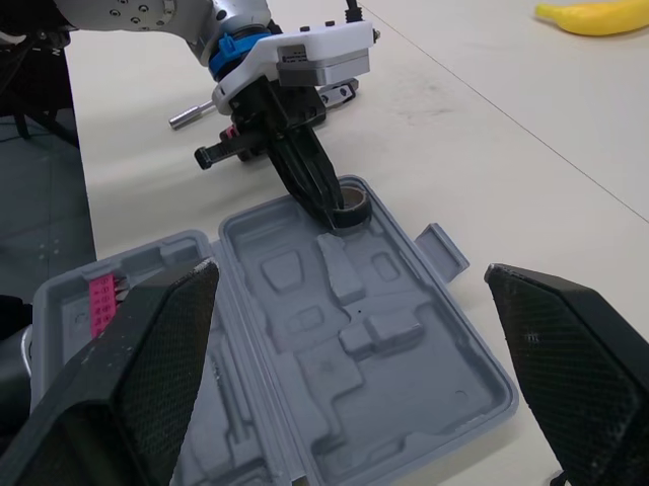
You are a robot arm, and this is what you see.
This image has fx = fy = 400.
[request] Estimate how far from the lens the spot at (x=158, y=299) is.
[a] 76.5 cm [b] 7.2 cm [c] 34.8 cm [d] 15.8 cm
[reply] [b] 7.2 cm
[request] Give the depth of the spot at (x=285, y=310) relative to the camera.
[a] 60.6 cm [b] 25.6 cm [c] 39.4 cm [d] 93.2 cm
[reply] [b] 25.6 cm
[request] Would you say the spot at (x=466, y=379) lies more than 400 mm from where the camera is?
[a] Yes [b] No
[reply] [b] No
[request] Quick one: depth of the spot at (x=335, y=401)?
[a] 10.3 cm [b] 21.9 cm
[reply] [b] 21.9 cm
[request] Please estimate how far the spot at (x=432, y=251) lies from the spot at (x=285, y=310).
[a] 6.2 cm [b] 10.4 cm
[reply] [b] 10.4 cm
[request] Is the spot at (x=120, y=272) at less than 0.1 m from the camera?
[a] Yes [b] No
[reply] [b] No
